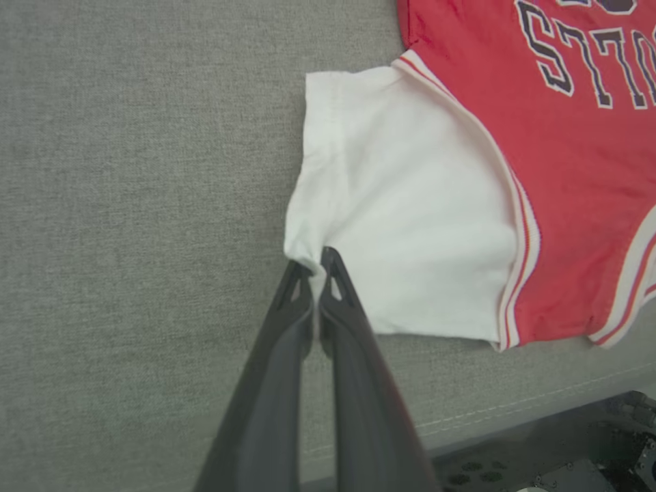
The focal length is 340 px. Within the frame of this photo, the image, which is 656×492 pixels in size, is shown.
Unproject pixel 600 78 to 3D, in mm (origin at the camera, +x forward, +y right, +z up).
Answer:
(209, 170, 104)

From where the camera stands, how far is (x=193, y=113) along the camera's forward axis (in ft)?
0.473

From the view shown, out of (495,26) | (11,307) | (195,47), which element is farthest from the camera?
(495,26)

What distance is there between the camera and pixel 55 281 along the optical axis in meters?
0.120

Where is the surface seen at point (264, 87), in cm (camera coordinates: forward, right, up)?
(15.6, -3.0, 7.6)

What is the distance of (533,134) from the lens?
0.185m

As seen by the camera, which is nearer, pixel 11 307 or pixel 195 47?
pixel 11 307

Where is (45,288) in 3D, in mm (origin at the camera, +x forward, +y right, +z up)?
(118, -108, -16)

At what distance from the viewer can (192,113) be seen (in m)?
0.144

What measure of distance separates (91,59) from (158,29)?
0.113 feet

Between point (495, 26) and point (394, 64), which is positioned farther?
point (495, 26)

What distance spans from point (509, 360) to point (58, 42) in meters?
0.262

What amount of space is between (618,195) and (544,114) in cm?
6.0

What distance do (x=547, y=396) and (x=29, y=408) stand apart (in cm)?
23.4

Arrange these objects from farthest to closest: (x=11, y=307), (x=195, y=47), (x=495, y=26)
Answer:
(x=495, y=26) > (x=195, y=47) > (x=11, y=307)

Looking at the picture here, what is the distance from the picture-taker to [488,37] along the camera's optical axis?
0.190 meters

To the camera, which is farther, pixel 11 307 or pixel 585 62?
pixel 585 62

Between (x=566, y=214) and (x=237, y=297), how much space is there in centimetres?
16.7

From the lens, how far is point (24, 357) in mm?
114

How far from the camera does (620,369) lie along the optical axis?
193 mm

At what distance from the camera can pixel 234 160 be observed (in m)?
0.146

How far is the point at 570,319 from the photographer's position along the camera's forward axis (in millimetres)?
172

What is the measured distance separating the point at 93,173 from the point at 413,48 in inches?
6.63
